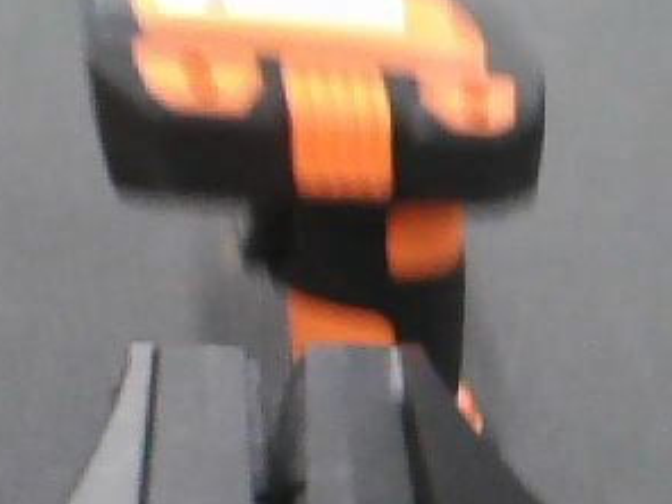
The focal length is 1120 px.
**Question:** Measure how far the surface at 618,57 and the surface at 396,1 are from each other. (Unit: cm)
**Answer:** 31.9 cm

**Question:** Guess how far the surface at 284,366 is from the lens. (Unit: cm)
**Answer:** 39.5 cm

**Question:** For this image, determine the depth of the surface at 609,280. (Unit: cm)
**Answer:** 42.0 cm

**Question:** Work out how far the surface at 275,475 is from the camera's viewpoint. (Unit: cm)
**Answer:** 10.2 cm

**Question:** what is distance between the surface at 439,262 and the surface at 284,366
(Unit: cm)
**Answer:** 13.9 cm

